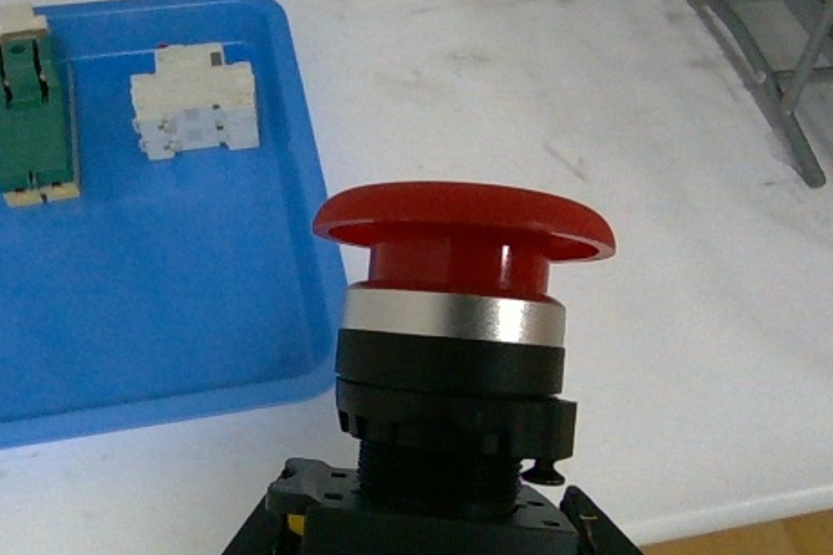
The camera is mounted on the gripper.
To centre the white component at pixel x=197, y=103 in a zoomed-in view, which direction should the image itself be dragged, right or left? Right.
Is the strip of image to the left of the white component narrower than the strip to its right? Yes.
